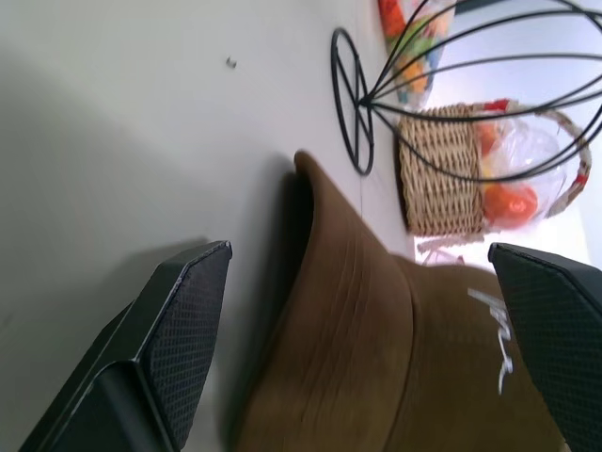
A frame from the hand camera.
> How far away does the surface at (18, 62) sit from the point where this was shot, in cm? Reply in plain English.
Looking through the camera, the surface at (18, 62) is about 7cm away.
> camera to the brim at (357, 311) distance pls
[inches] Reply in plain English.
From the lens, the brim at (357, 311) is about 5in away.
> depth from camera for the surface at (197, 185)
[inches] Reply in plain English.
From where the picture was taken, the surface at (197, 185) is about 4in away.
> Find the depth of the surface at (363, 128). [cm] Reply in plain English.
From where the picture was taken, the surface at (363, 128) is about 33cm away.
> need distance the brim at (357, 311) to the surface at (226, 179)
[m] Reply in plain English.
The direct distance between the brim at (357, 311) and the surface at (226, 179) works out to 0.07m.
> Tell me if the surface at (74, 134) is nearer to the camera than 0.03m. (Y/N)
N
